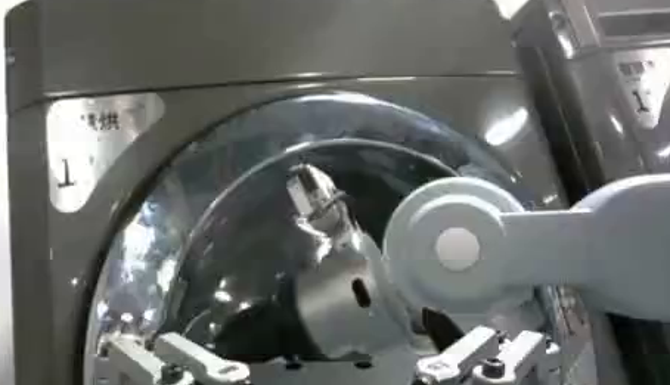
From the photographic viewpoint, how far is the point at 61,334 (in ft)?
1.372

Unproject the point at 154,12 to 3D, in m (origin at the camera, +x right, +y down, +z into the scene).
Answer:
(-0.205, -0.204, 0.542)

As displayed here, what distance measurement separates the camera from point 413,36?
650 mm

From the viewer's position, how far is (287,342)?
327 mm

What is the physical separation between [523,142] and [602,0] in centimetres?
31.5

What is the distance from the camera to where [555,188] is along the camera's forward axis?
66.2 centimetres

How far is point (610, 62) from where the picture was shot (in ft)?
2.479

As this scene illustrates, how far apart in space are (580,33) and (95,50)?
2.236 ft

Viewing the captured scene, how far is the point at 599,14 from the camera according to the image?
30.83 inches

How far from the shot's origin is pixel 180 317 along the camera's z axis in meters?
0.441

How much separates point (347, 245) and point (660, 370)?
534 mm

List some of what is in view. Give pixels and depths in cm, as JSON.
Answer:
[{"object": "door", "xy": [197, 210], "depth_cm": 46.0}]

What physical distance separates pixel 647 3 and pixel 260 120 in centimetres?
68.3

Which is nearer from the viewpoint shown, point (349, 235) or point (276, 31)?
point (349, 235)

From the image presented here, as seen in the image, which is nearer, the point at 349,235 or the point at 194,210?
the point at 349,235

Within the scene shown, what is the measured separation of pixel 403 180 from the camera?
56.0 centimetres

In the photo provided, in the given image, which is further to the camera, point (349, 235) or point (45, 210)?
point (45, 210)

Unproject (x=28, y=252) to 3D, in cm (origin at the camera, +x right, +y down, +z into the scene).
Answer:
(-29.8, 5.9, 44.8)
